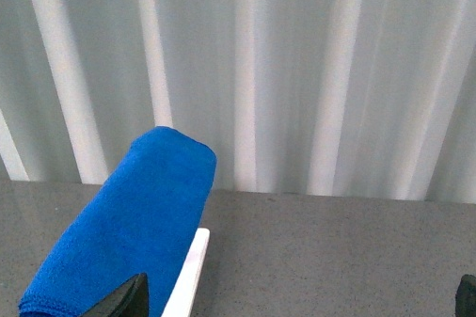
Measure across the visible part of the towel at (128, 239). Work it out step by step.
Actual span ~ 10.2 cm
Endpoints: (76, 217), (183, 262)
Span in the image = sqrt((183 - 76)**2 + (262 - 217)**2) = 116 px
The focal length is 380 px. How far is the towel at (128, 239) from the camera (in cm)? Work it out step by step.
Distance from the camera = focal length * actual span / span in the image = 380 * 10.2 / 116 = 33.4 cm
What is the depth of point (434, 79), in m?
0.59
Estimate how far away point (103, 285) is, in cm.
29.2
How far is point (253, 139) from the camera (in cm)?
64.2
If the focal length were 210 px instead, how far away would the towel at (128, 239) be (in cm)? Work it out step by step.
Distance from the camera = focal length * actual span / span in the image = 210 * 10.2 / 116 = 18.5 cm
